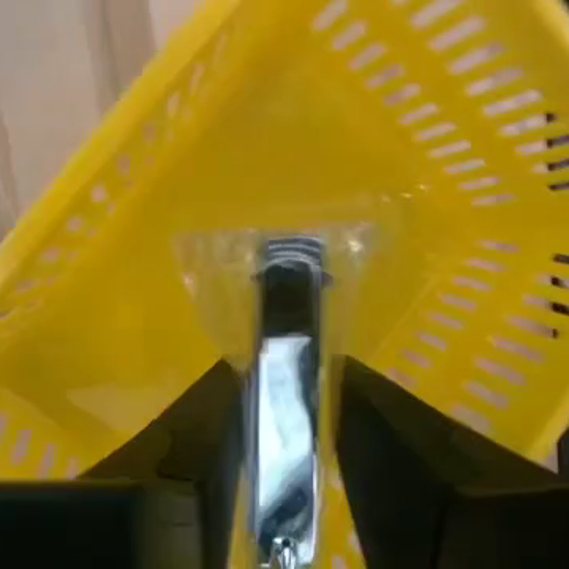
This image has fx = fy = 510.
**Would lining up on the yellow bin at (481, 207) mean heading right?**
yes

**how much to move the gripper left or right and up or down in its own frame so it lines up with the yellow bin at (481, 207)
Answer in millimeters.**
right: 58 millimeters; up: 27 millimeters

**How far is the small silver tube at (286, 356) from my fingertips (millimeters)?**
20 millimeters

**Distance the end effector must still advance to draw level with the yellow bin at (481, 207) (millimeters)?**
52 millimeters

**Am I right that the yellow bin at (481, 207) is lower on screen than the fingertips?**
no

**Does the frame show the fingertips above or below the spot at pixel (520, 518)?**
above

